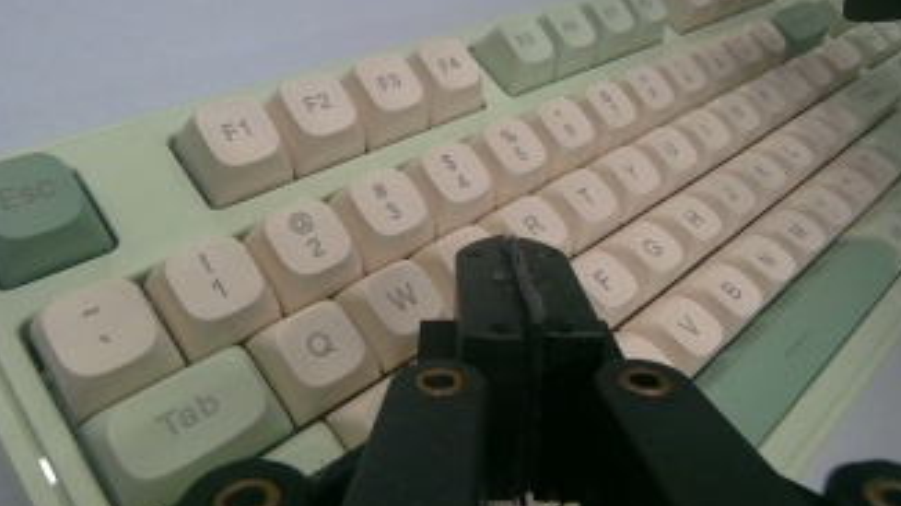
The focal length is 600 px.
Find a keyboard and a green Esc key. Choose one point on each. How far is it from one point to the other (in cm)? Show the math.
Keyboard: pixel (183, 266), depth: about 10.1 cm
Green Esc key: pixel (34, 217), depth: about 9.6 cm
Offset in the image plane: about 2.4 cm
Depth offset = 10.1 - 9.6 = 0.5 cm
Straight-line distance = sqrt(offset in the image plane^2 + depth offset^2) = sqrt(2.4^2 + 0.5^2) = 2.5 cm
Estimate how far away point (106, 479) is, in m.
0.090
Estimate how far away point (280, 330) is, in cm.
10.2
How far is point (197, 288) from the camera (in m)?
0.100
